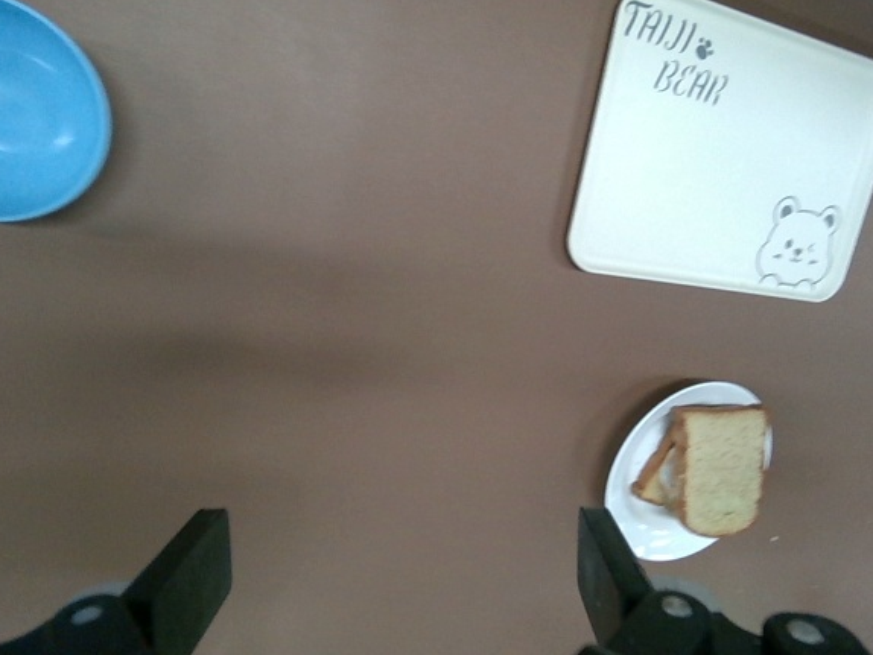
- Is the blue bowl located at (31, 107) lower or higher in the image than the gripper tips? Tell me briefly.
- The blue bowl located at (31, 107) is higher in the image.
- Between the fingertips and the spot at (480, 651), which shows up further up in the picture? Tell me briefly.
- The fingertips are further up in the picture.
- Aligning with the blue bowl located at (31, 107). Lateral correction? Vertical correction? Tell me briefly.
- Just 26.2 centimetres left and 16.8 centimetres up.
